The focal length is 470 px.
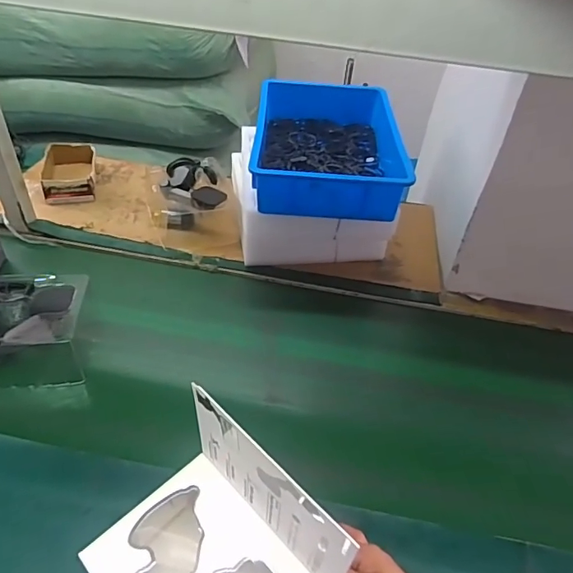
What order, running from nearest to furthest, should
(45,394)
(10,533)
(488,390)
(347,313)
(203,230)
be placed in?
(10,533) → (45,394) → (488,390) → (347,313) → (203,230)

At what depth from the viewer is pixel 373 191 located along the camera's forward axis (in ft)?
2.57

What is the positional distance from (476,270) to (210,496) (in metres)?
0.61

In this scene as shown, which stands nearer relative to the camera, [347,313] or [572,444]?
[572,444]

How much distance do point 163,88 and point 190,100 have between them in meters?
0.10

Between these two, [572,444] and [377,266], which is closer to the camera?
[572,444]

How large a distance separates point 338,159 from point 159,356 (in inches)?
20.28

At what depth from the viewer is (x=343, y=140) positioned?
101.2cm

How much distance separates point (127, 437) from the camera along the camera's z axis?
2.313 ft

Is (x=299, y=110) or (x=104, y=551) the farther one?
(x=299, y=110)

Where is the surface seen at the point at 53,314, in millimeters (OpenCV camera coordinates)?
(-354, 43, 720)

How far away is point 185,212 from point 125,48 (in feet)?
3.17

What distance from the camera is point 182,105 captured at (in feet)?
5.85

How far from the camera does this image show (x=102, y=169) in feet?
3.75

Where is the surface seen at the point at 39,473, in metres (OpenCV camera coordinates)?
(-0.305, 0.231, 0.584)

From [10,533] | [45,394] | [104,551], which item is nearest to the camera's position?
[104,551]

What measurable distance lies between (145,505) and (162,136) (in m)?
1.62

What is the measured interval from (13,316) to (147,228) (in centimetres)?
32.6

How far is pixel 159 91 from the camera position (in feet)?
5.78

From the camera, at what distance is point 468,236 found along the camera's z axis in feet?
2.79

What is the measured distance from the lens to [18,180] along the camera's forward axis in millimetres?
887

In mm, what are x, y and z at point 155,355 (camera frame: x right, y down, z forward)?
(-213, 112, 771)

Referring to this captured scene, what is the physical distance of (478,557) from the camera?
570 mm
